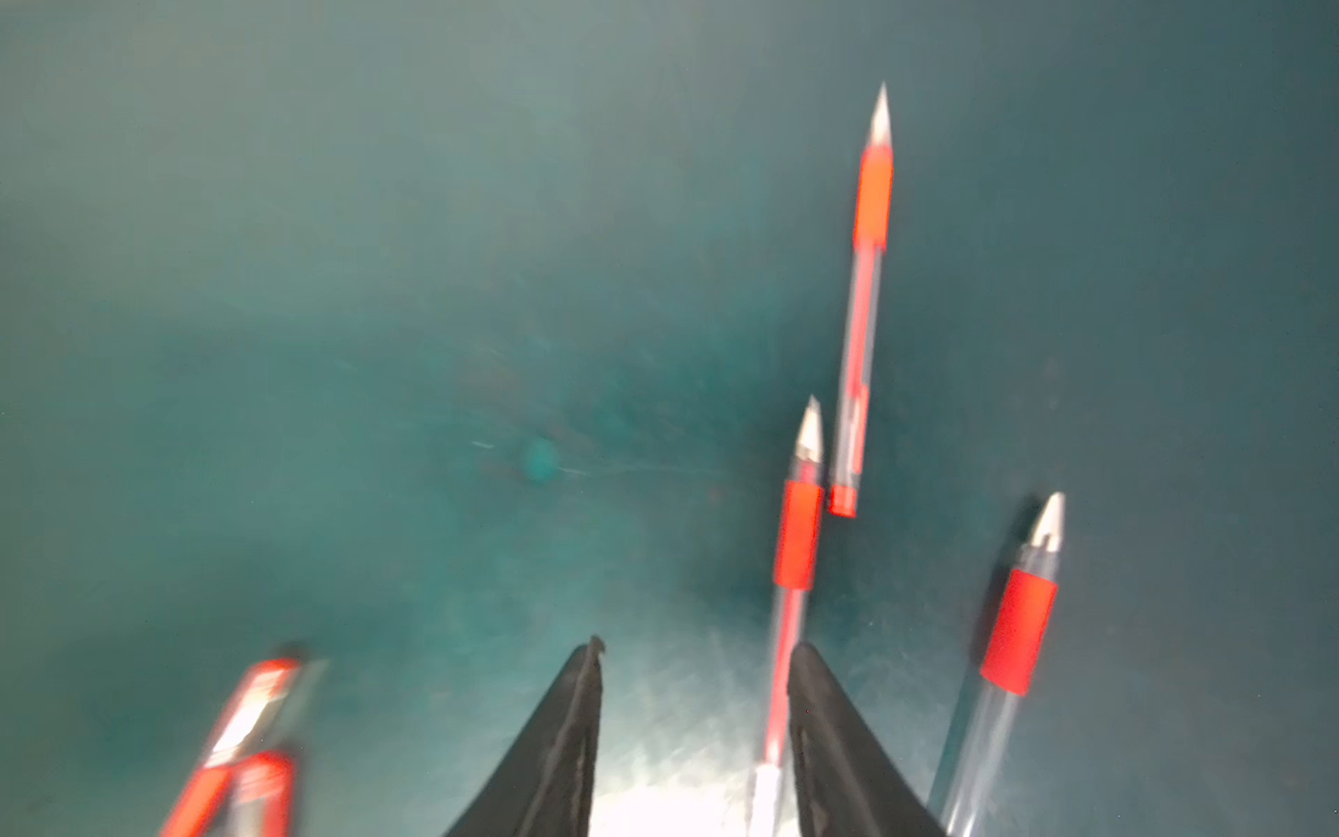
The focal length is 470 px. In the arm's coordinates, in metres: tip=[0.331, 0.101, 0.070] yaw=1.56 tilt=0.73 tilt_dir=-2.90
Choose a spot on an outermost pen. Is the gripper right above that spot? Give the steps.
Outermost pen: pixel (1029, 591)
Spot straight below the gripper: (728, 620)
Gap right in the picture ~ 0.087 m
Gap up in the picture ~ 0.012 m
Picture right, in the arm's axes = (cos(yaw), sin(yaw)) = (cos(1.56), sin(1.56)) = (0.011, 1.000)
Picture up, in the arm's axes = (-sin(yaw), cos(yaw)) = (-1.000, 0.011)
Move = gap right * picture right + gap up * picture up = 0.087 * (0.011, 1.000) + 0.012 * (-1.000, 0.011) = (-0.011, 0.087) m
Target = tip + move = (0.331, 0.101) + (-0.011, 0.087) = (0.320, 0.188) m
Distance to move = sqrt((-0.011)**2 + 0.087**2) = 0.088 m
Lined up (within 0.02 m)? 0.088 >= 0.02, so no
